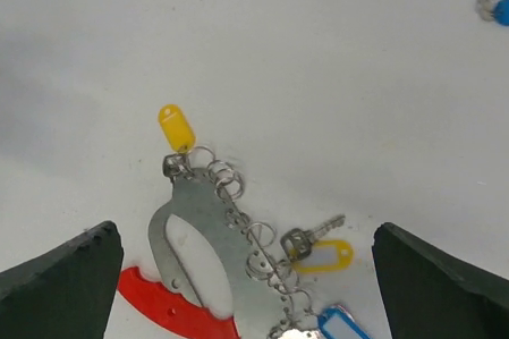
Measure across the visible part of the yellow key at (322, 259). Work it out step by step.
Physical span ≈ 2.3 cm
Endpoints: (321, 240), (323, 271)
Apparent span = √((323 - 321)² + (271 - 240)²) = 31 px
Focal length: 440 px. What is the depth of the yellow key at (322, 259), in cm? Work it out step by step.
Depth = focal length · physical span / apparent span = 440 · 2.3 / 31 = 32.6 cm
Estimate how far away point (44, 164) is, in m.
0.420
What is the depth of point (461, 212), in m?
0.314
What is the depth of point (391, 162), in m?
0.333
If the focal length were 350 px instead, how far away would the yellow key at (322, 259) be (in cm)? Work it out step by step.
Depth = focal length · physical span / apparent span = 350 · 2.3 / 31 = 26.0 cm
